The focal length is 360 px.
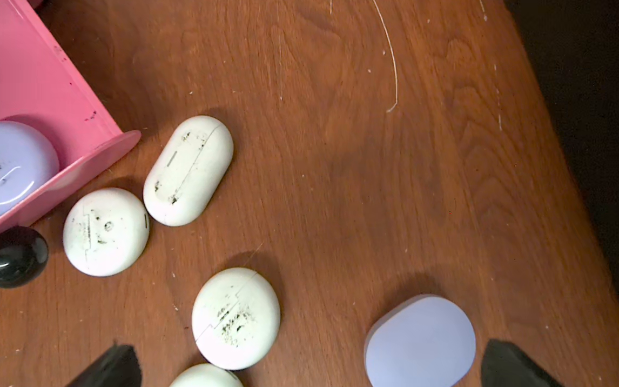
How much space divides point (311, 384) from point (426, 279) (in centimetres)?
8.8

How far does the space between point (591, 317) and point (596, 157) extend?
0.286 ft

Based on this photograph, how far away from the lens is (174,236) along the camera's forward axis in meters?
0.24

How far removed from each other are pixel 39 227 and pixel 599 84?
1.095ft

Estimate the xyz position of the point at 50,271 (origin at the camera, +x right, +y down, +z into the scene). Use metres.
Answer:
(-0.164, 0.045, 0.239)

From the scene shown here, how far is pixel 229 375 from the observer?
20.9 cm

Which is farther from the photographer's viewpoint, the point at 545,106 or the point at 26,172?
the point at 545,106

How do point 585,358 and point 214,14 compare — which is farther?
point 214,14

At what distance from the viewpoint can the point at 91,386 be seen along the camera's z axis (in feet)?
0.27

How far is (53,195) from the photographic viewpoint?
0.688 feet

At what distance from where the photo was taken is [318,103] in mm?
246

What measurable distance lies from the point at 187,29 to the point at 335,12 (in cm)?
11.0

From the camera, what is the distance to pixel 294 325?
0.22 m

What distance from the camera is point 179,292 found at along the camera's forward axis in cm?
23.1

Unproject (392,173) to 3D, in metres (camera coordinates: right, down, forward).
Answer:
(0.054, -0.013, 0.235)

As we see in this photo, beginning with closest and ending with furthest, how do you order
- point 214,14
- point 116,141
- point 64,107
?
point 116,141 → point 64,107 → point 214,14

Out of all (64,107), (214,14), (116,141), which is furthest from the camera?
(214,14)

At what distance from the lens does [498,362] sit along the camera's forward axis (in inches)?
3.96

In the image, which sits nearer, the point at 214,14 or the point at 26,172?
the point at 26,172

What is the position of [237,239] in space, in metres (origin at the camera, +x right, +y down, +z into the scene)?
(-0.045, 0.026, 0.234)

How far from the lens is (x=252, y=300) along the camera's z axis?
207mm

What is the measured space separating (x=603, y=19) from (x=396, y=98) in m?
0.12

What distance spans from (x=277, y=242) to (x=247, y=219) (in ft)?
0.08
